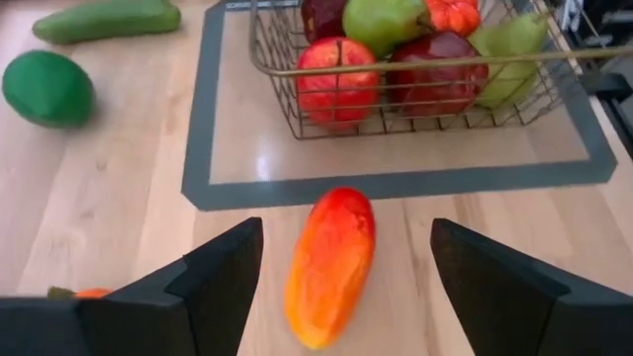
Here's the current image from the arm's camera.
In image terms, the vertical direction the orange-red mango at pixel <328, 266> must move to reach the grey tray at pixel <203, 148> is up.
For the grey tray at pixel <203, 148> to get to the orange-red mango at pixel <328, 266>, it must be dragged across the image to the right.
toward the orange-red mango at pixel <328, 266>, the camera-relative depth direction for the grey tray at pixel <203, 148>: closer
